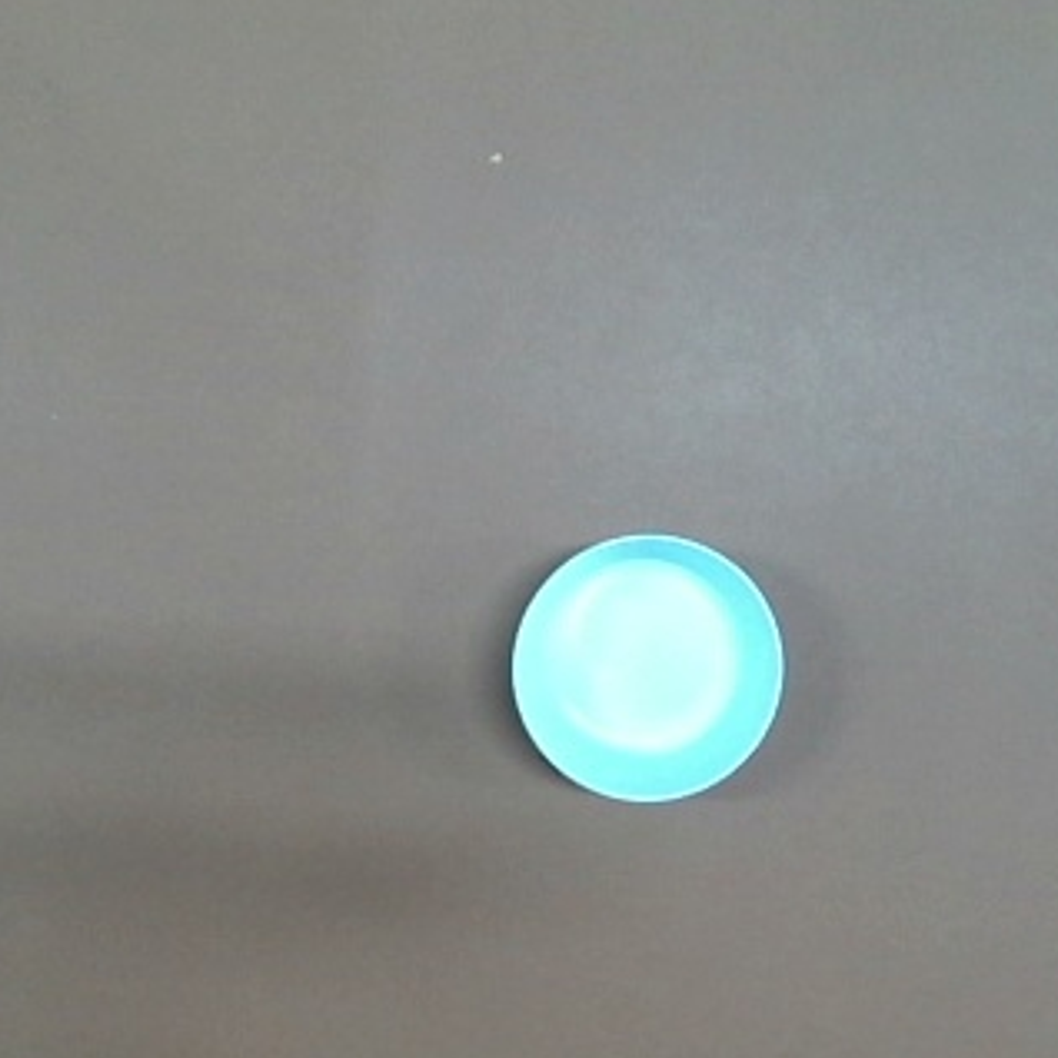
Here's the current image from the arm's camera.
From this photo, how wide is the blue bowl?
0.122 metres
